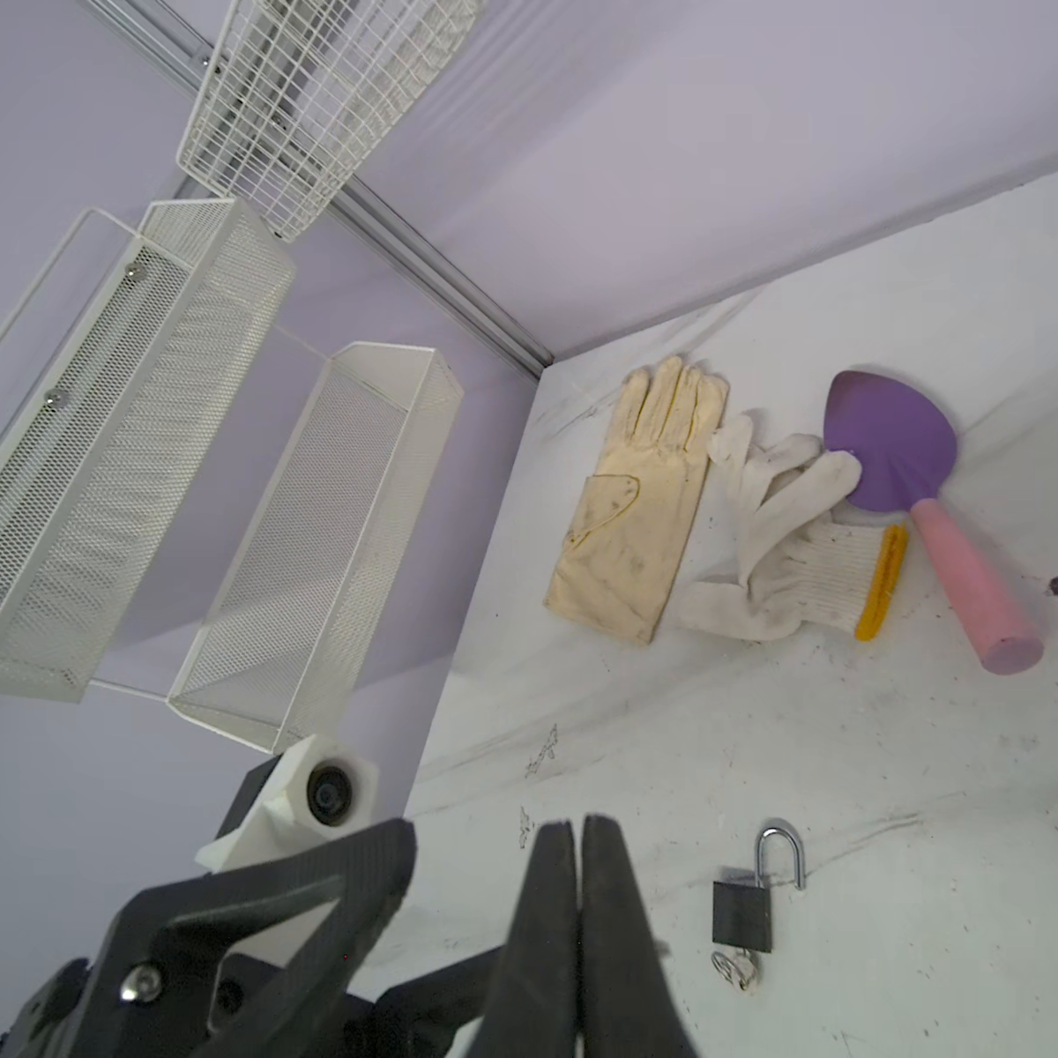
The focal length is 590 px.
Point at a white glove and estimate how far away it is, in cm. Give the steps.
Location: (815, 570)
Endpoints: (773, 639), (821, 443)
Span in the image = sqrt((821 - 773)^2 + (639 - 443)^2) = 202 px
Real span ≈ 13.3 cm
Depth = focal length * real span / span in the image = 590 * 13.3 / 202 = 38.8 cm
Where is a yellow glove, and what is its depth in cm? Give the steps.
Location: (627, 534)
Endpoints: (596, 627), (687, 368)
Span in the image = sqrt((687 - 596)^2 + (627 - 368)^2) = 275 px
Real span ≈ 23.3 cm
Depth = focal length * real span / span in the image = 590 * 23.3 / 275 = 50.0 cm
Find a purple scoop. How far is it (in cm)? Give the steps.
Location: (886, 424)
Endpoints: (875, 511), (901, 382)
Span in the image = sqrt((901 - 875)^2 + (511 - 382)^2) = 132 px
Real span ≈ 8.2 cm
Depth = focal length * real span / span in the image = 590 * 8.2 / 132 = 36.7 cm
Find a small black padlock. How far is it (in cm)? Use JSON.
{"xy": [739, 901], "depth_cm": 33.0}
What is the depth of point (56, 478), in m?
0.444
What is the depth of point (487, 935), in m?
0.455
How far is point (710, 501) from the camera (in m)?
0.477
